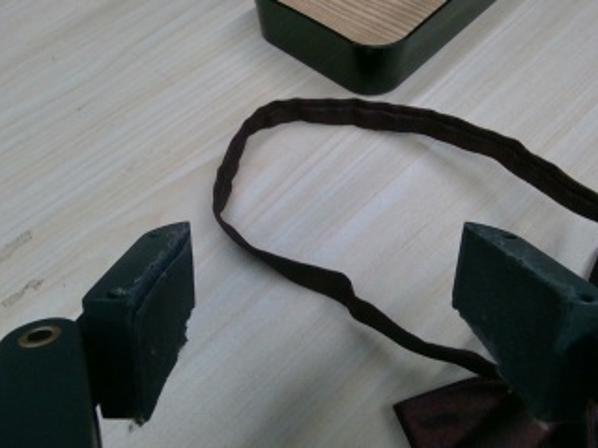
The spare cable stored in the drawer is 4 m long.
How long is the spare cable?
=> 4 m
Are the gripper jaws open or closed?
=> Open
Pick the farther one: the spot seen at (456, 417) or pixel (45, 27).
=> Pixel (45, 27) lies farther out.
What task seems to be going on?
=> The gripper seems to be reaching for a dark fabric item on the table.
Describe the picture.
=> Two dark gripper jaws are over a pale wood-grain table with a looped dark fabric band, a dark reddish item at the lower right and a dark green box or tray with a wood-grain top at the upper edge.
